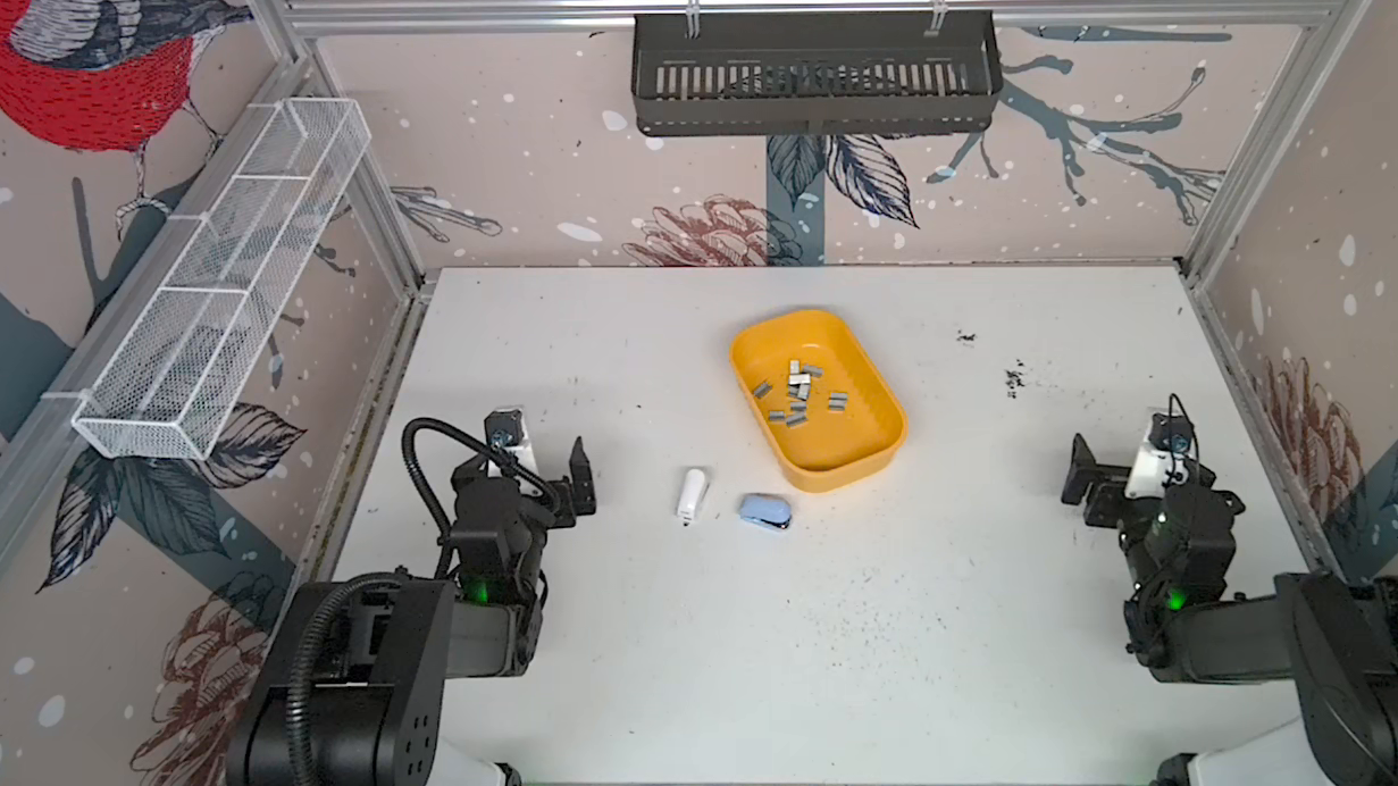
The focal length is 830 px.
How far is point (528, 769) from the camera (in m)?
0.81
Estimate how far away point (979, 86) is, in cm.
94.2
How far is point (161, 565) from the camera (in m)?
0.78
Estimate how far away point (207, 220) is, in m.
0.78
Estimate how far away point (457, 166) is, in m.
1.13
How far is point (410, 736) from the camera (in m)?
0.46
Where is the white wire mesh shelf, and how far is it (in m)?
(170, 379), 0.719 m
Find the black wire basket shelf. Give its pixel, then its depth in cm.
(721, 80), 108.1 cm
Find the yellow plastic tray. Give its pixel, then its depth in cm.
(827, 412), 107.8 cm
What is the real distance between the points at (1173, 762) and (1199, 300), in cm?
77.6
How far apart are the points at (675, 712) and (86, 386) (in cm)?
59.6
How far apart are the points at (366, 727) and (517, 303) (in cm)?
82.9
